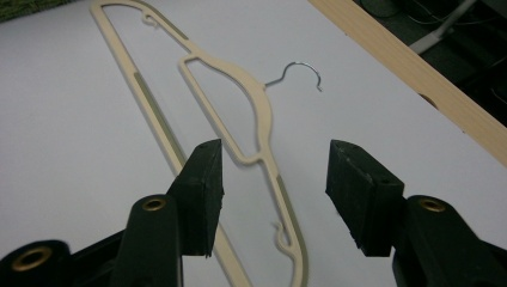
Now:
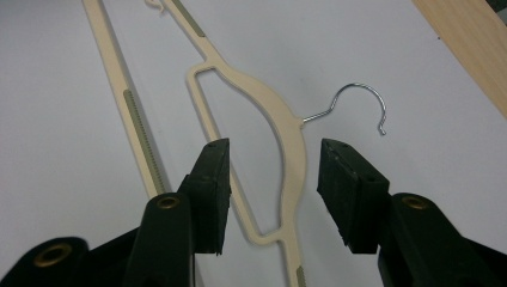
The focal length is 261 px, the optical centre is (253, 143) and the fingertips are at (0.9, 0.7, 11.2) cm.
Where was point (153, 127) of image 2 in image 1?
[158, 96]
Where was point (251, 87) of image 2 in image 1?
[225, 67]
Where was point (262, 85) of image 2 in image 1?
[232, 65]
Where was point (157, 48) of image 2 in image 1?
[154, 48]
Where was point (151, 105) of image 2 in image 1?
[154, 83]
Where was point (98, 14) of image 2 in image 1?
[110, 30]
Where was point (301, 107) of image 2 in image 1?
[262, 76]
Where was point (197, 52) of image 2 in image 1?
[184, 49]
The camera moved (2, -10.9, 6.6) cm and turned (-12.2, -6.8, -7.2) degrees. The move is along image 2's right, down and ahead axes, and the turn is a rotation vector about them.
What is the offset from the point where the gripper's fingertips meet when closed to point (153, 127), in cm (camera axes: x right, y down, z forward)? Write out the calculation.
Match in image 1: (158, 96)
Lens distortion: small
With the camera's turn undone = (158, 96) rotated by (12.2, 6.8, 7.2) degrees = (197, 28)
Shift in y = 28 − 127 = -99 px
Pixels from centre = 28 − 143 = -115 px
Depth = (focal length × move down − pixels from centre × move ahead) ÷ shift = (261 × (-10.9) − (-115) × 6.6) ÷ (-99) = (-2844.9 − (-759)) ÷ (-99) = -2085.9 ÷ (-99) = 21.1 cm
Right of the camera = (x − centre x) × depth ÷ focal length = (153 − 253) × 21.1 ÷ 261 = -8.1 cm
Down from the camera = (y − centre y) × depth ÷ focal length = (127 − 143) × 21.1 ÷ 261 = -1.3 cm
From the fingertips = (right, down, depth) − fingertips = (-8.1, -1.3, 21.1) − (0.9, 0.7, 11.2) = (-9.0, -2.0, 9.9) cm
Between the fingers? no
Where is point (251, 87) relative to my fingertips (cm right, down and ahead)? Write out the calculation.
Match in image 1: (225, 67)
Lens distortion: small
With the camera's turn undone = (225, 67) rotated by (12.2, 6.8, 7.2) degrees = (269, 1)
Shift in y = 1 − 87 = -86 px
Pixels from centre = 1 − 143 = -142 px
Depth = (focal length × move down − pixels from centre × move ahead) ÷ shift = (261 × (-10.9) − (-142) × 6.6) ÷ (-86) = (-2844.9 − (-937.2)) ÷ (-86) = -1907.7 ÷ (-86) = 22.2 cm
Right of the camera = (x − centre x) × depth ÷ focal length = (251 − 253) × 22.2 ÷ 261 = -0.2 cm
Down from the camera = (y − centre y) × depth ÷ focal length = (87 − 143) × 22.2 ÷ 261 = -4.8 cm
From the fingertips = (right, down, depth) − fingertips = (-0.2, -4.8, 22.2) − (0.9, 0.7, 11.2) = (-1.1, -5.5, 11.0) cm
Between the fingers? no
